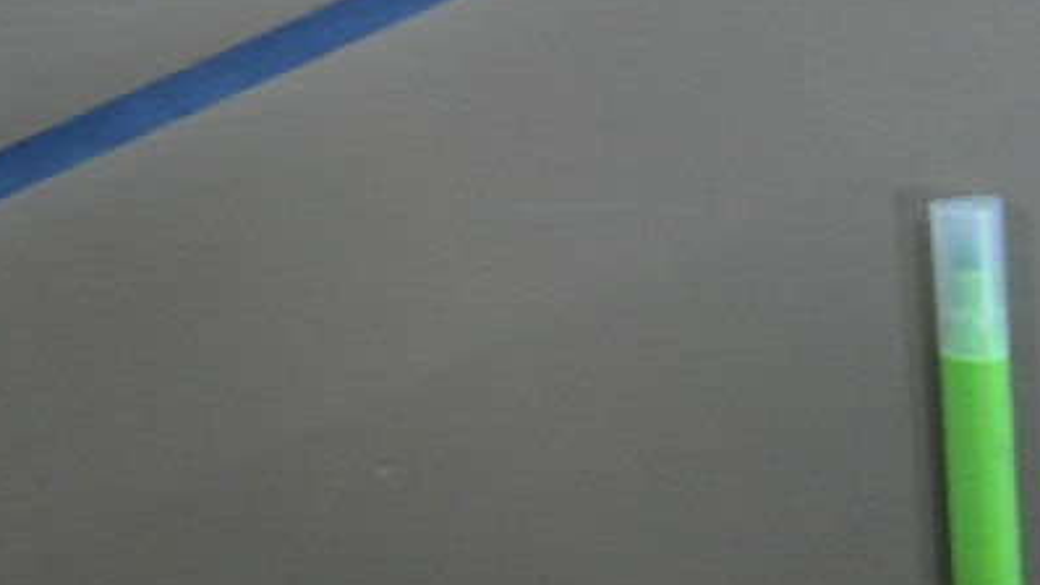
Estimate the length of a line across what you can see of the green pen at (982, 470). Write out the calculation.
Physical size ≈ 1.7 cm
Endpoints: (941, 473), (1017, 469)
Apparent size = √((1017 - 941)² + (473 - 469)²) = 76 px
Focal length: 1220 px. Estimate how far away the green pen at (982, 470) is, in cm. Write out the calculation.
Depth = focal length · physical size / apparent size = 1220 · 1.7 / 76 = 27.3 cm
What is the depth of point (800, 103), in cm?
28.0
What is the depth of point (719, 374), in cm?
28.7
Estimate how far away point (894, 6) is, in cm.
27.9
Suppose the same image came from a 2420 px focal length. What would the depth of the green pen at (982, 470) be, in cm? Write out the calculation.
Depth = focal length · physical size / apparent size = 2420 · 1.7 / 76 = 54.1 cm
